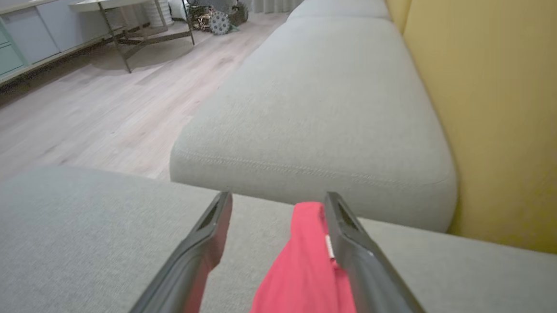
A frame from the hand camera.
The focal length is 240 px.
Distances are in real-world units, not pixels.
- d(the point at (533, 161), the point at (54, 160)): 151cm.
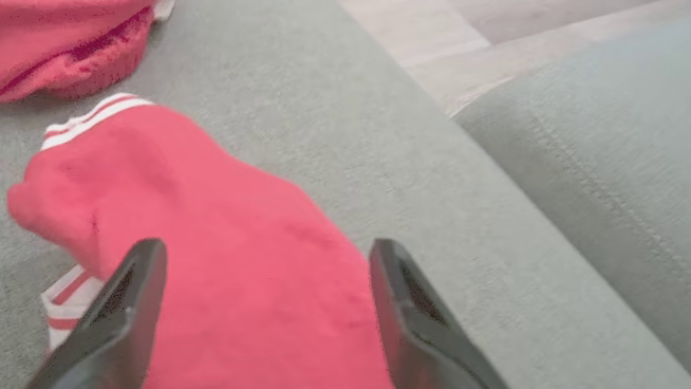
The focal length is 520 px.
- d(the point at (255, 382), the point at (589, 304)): 24cm.
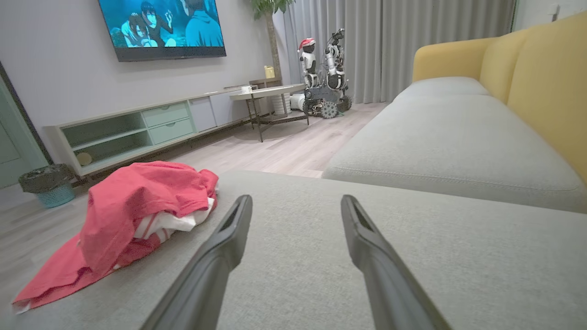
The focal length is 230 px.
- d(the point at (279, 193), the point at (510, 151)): 54cm.
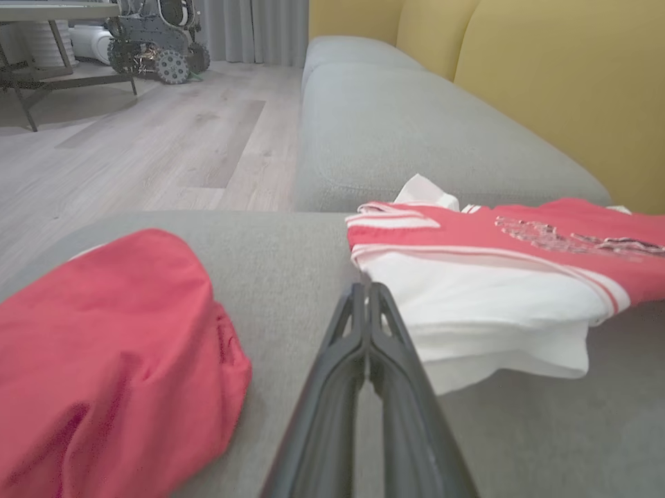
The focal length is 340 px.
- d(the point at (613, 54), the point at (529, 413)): 80cm.
